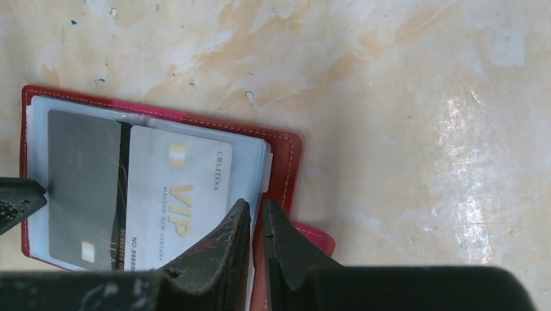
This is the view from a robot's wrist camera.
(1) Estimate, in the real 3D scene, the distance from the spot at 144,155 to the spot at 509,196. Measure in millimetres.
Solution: Around 163 millimetres
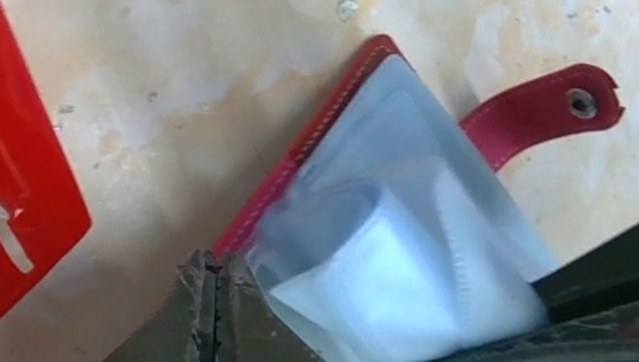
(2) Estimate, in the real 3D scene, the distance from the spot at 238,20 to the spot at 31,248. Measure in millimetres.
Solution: Around 93 millimetres
